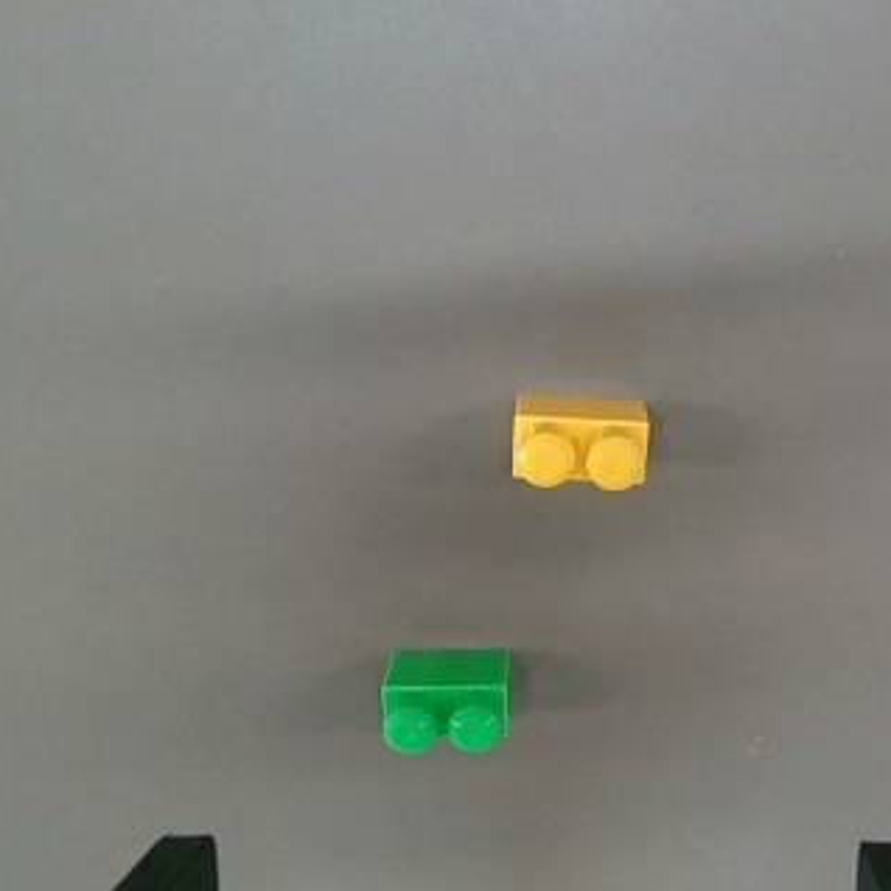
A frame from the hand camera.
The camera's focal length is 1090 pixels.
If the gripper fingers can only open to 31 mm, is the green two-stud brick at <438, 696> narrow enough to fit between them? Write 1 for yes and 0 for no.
0

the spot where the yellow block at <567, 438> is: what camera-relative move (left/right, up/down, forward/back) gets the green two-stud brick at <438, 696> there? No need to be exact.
67 mm to the right, 129 mm up, 53 mm back.

